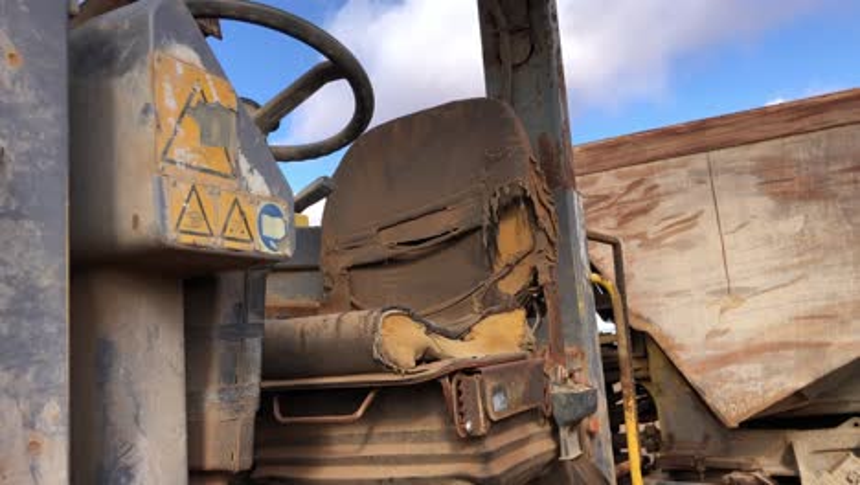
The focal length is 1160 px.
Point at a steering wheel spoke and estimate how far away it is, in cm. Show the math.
Pixel: (294, 94)
Endpoints: (258, 124), (337, 67)
Size in the image = sqrt((337 - 258)**2 + (124 - 67)**2) = 97 px
Physical size ~ 15.0 cm
Distance from the camera = focal length * physical size / size in the image = 1160 * 15.0 / 97 = 179.4 cm
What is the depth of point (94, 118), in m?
1.234
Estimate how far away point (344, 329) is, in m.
1.653
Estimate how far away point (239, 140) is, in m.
1.278
